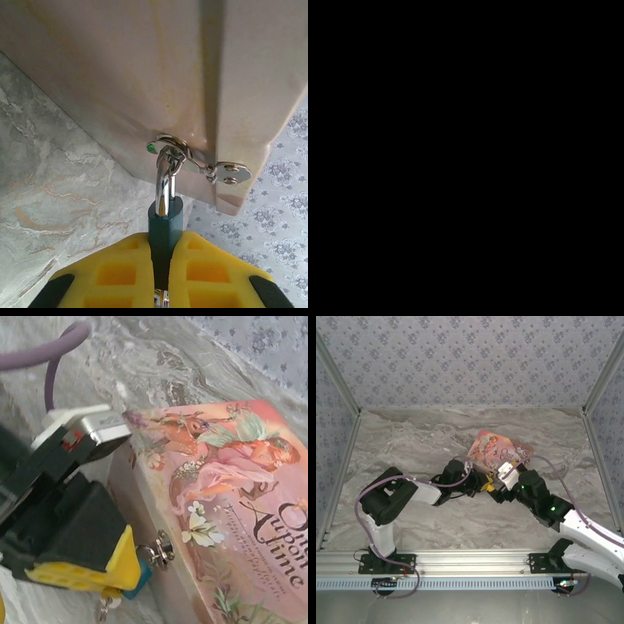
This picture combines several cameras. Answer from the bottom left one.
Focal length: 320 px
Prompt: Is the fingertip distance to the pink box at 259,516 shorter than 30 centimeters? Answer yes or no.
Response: Yes

